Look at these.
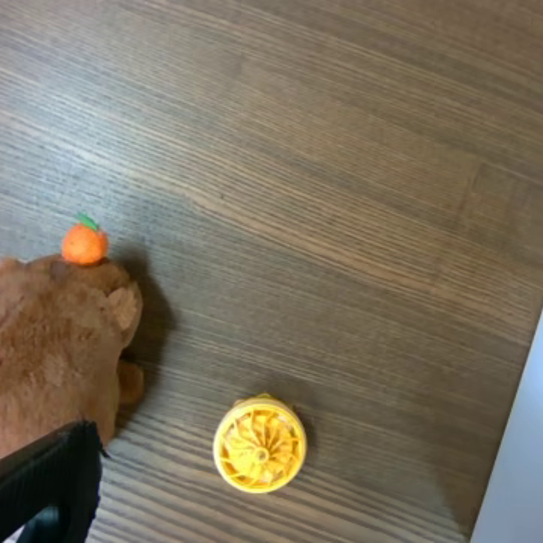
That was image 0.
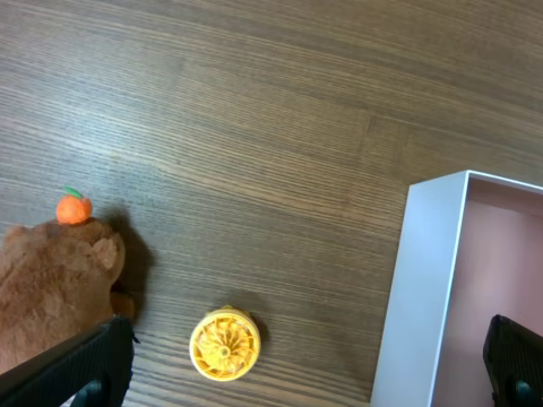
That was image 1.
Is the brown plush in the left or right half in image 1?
left
